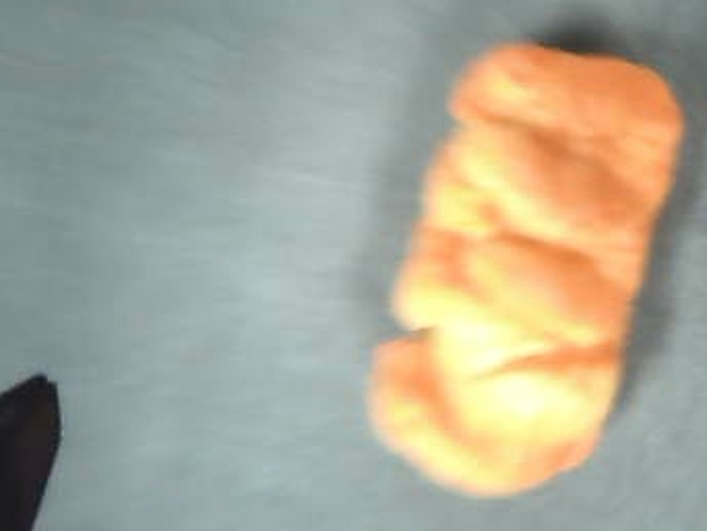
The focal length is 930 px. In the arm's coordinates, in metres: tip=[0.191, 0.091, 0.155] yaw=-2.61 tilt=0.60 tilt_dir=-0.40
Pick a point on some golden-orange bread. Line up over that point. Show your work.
Golden-orange bread: pixel (524, 273)
Going straight down, the gripper lands at: (557, 350)
Error right in the picture ≈ -0.007 m
Error up in the picture ≈ 0.018 m
Picture right, in the arm's axes = (cos(yaw), sin(yaw)) = (cos(-2.61), sin(-2.61)) = (-0.862, -0.507)
Picture up, in the arm's axes = (-sin(yaw), cos(yaw)) = (0.507, -0.862)
Move = error right × picture right + error up × picture up = -0.007 × (-0.862, -0.507) + 0.018 × (0.507, -0.862) = (0.015, -0.012) m
New position = tip + move = (0.191, 0.091) + (0.015, -0.012) = (0.206, 0.079) m
Length of the move = √(0.015² + (-0.012)²) = 0.019 m
Already lined up (within 0.02 m)? 0.019 < 0.02, so yes
